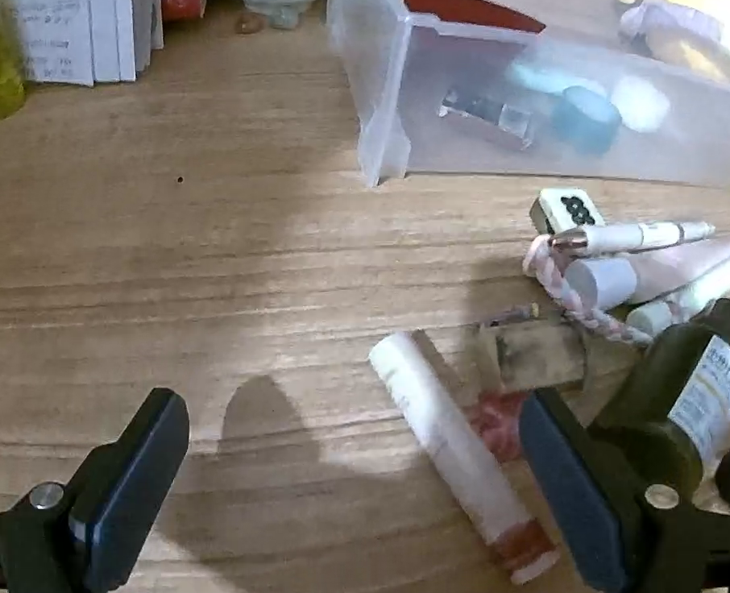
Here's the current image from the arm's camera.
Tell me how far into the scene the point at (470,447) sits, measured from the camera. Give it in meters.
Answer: 0.13 m.
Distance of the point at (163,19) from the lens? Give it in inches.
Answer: 10 in.
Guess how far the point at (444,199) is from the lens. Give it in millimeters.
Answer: 211 mm.
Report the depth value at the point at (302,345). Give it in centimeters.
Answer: 16 cm.
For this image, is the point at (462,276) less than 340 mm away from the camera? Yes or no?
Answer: Yes.
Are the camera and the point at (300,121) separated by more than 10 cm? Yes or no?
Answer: Yes.
